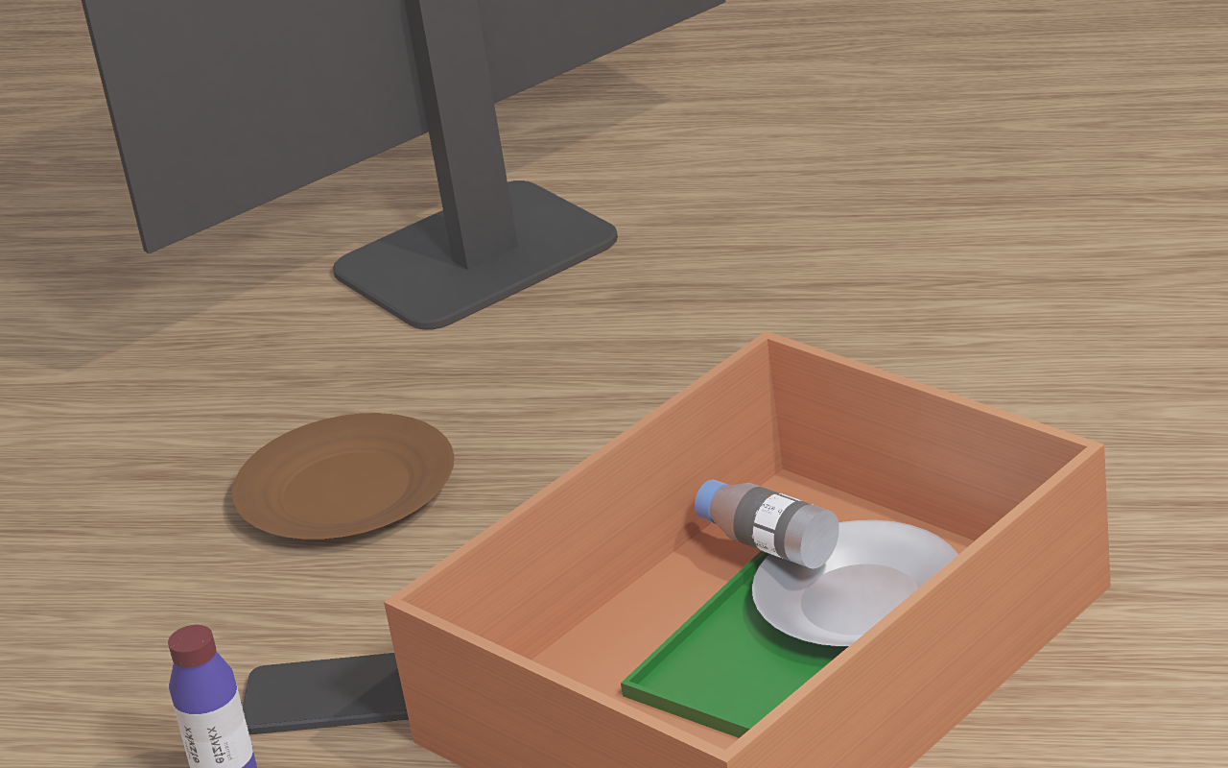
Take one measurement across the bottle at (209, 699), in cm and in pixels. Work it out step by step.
Real span: about 4.3 cm
Edge pixels: (175, 708), (238, 692)
Span in pixels = sqrt((238 - 175)^2 + (708 - 692)^2) = 65 px
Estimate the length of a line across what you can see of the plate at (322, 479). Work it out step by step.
Real span: about 17.6 cm
Edge pixels: (232, 498), (453, 453)
Span in pixels = sqrt((453 - 232)^2 + (498 - 453)^2) = 226 px
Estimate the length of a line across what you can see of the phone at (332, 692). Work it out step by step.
Real span: about 11.3 cm
Edge pixels: (244, 701), (401, 686)
Span in pixels = sqrt((401 - 244)^2 + (701 - 686)^2) = 158 px
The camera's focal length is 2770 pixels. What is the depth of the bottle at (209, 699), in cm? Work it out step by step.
Distance = focal length * real span / span in pixels = 2770 * 4.3 / 65 = 183.2 cm
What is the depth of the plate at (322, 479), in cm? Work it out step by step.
Distance = focal length * real span / span in pixels = 2770 * 17.6 / 226 = 215.7 cm
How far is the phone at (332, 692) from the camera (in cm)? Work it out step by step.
Distance = focal length * real span / span in pixels = 2770 * 11.3 / 158 = 198.1 cm
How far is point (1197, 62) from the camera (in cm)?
262.4
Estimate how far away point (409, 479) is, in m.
2.175
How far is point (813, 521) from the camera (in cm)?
194.5
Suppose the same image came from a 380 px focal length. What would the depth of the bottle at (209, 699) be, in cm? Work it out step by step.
Distance = focal length * real span / span in pixels = 380 * 4.3 / 65 = 25.1 cm
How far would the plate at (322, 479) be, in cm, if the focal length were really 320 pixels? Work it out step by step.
Distance = focal length * real span / span in pixels = 320 * 17.6 / 226 = 24.9 cm
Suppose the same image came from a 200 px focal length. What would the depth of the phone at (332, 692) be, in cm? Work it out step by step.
Distance = focal length * real span / span in pixels = 200 * 11.3 / 158 = 14.3 cm
